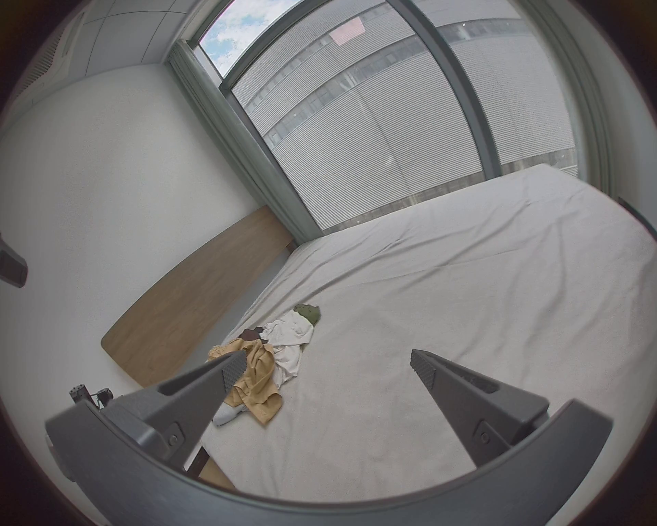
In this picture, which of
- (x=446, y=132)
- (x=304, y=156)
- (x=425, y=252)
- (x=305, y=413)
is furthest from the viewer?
(x=304, y=156)

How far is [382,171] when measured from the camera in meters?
1.102

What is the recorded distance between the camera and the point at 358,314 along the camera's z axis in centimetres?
54.8

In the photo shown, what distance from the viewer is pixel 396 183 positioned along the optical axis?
3.631 ft

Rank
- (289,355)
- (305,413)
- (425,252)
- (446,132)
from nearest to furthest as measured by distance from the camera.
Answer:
(305,413) < (289,355) < (425,252) < (446,132)

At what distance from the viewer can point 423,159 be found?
95.5cm

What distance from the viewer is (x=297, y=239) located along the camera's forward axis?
156.3 centimetres

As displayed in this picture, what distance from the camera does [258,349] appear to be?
20.00 inches

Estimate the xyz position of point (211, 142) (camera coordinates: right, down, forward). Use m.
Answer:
(-0.996, -1.040, 1.177)

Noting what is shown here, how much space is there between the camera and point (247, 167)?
1.229 m

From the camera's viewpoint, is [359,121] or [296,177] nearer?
[359,121]

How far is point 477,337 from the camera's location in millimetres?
284

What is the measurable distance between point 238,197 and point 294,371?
137.4cm

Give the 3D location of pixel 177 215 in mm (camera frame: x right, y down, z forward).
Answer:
(-959, -310, 906)

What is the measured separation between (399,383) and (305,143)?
4.794ft

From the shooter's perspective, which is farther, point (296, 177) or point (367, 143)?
point (296, 177)

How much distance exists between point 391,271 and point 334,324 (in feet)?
0.920

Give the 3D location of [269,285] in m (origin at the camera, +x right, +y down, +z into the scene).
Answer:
(-0.384, 0.143, 1.151)

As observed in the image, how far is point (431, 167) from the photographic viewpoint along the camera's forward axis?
37.91 inches

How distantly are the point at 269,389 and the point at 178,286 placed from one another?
785mm

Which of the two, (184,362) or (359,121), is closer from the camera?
(184,362)

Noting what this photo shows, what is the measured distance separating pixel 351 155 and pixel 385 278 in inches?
37.12

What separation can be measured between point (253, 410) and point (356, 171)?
1.380 meters
